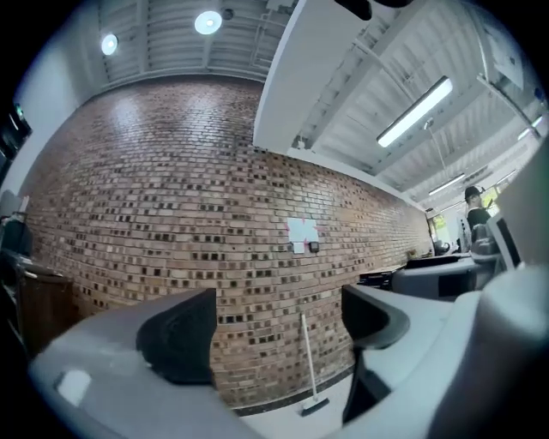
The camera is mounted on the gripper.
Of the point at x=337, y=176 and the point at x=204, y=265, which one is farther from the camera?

The point at x=337, y=176

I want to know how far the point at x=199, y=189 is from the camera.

Approximately 91.9 centimetres

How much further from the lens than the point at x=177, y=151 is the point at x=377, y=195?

Approximately 93.8 centimetres

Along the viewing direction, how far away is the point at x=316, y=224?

Approximately 119.8 centimetres

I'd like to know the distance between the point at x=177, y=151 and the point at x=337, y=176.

Approximately 185.2 centimetres

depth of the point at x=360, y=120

Approximately 125.4 centimetres

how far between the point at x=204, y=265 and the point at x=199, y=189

Approximately 58.1 centimetres

